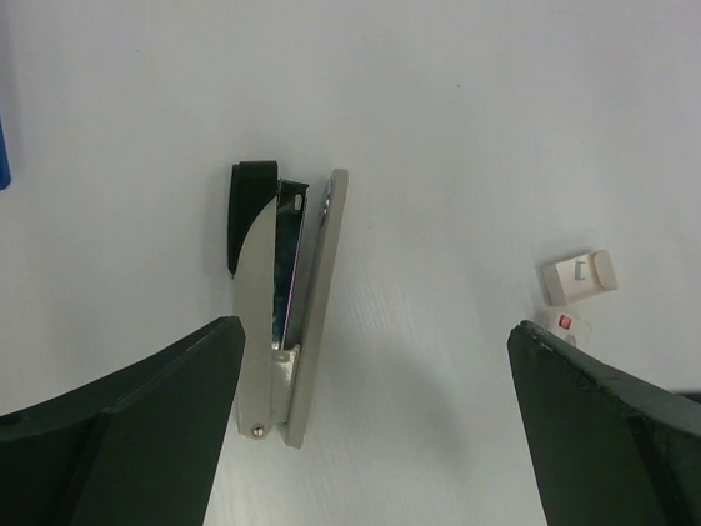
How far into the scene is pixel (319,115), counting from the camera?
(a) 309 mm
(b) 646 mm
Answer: (a) 309 mm
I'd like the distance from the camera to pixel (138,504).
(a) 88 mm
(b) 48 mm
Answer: (a) 88 mm
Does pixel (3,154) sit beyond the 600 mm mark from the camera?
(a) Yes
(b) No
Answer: (b) No
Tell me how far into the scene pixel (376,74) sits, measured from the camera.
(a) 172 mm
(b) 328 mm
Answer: (b) 328 mm
